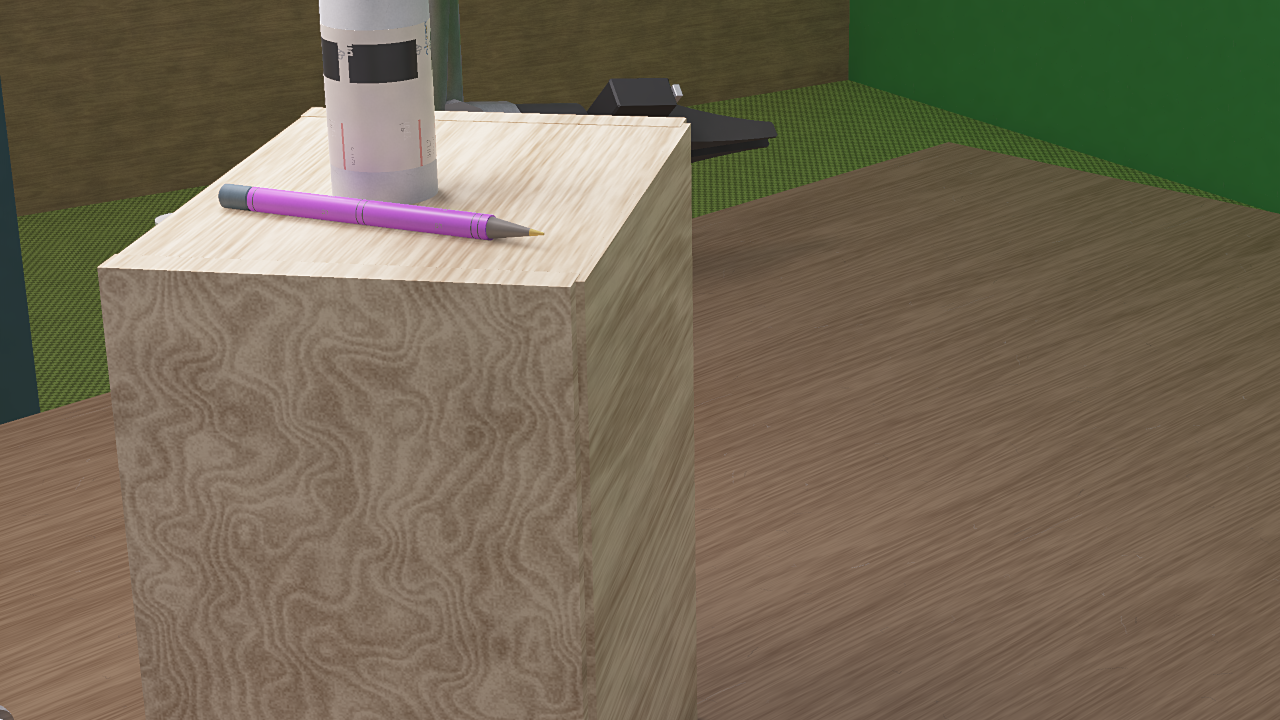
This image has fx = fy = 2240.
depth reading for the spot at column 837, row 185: 2.10 m
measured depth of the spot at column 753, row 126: 1.79 m
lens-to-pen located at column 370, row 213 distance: 0.89 m
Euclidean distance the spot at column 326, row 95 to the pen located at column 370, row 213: 0.06 m
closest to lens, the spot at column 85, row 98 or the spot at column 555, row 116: the spot at column 555, row 116
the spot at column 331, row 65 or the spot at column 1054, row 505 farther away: the spot at column 1054, row 505
